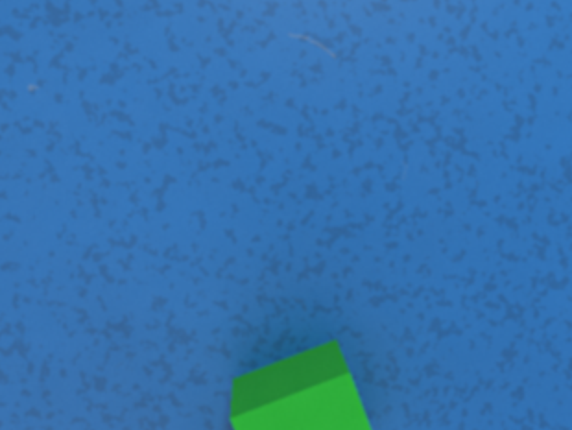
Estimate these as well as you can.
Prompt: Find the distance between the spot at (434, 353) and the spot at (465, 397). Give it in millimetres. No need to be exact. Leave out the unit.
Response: 19

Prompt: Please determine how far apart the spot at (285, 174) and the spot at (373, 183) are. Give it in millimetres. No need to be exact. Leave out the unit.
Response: 27

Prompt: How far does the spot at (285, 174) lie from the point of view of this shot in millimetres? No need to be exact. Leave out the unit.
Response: 237

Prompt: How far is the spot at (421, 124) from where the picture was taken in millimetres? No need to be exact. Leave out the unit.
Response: 237

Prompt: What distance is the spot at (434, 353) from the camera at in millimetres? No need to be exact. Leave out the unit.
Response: 245

